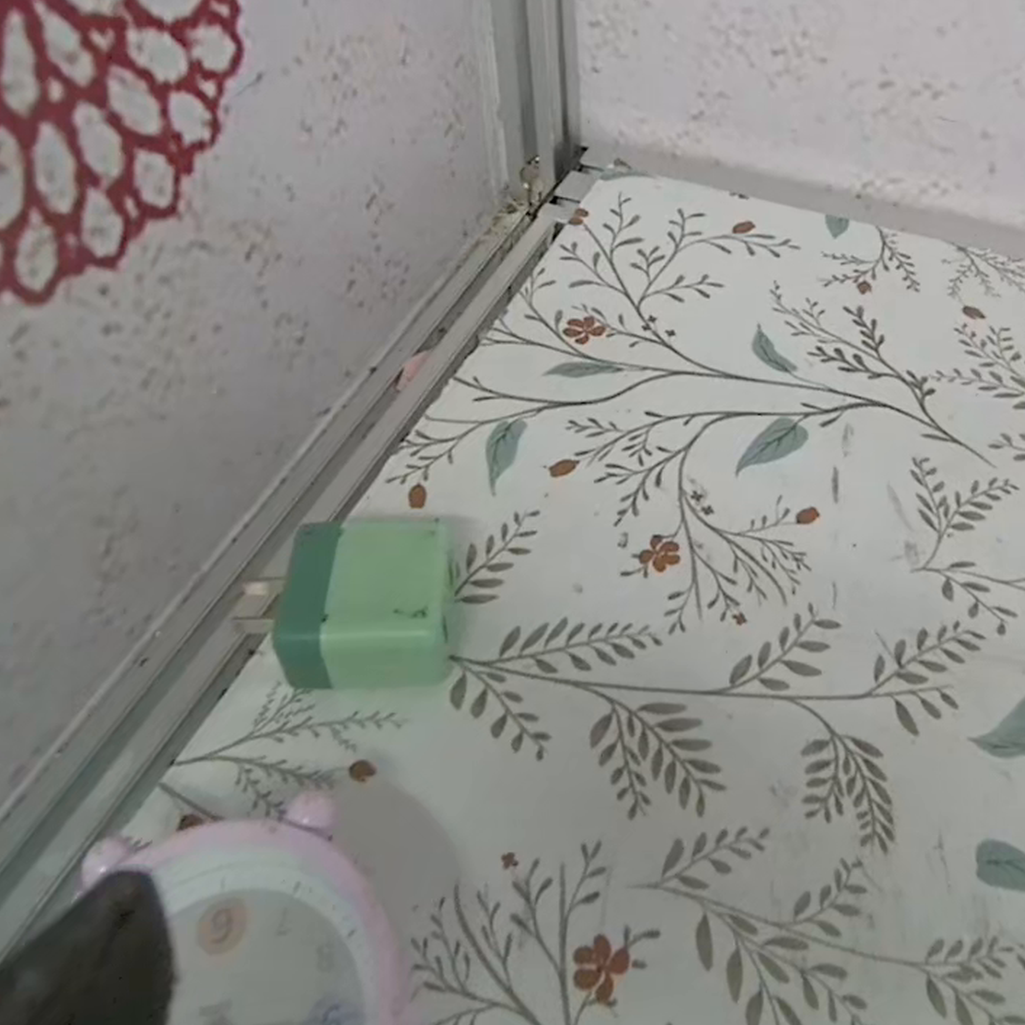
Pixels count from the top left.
In terms of width, is the small green block seen at (365,609) smaller than 1 inch?
no

In the camera's frame, what displacement brings the pink alarm clock seen at (267,1014) to where the small green block seen at (365,609) is? Give left/right, up/down and forward/back.
right 0.0 inches, up 2.5 inches, forward 2.6 inches

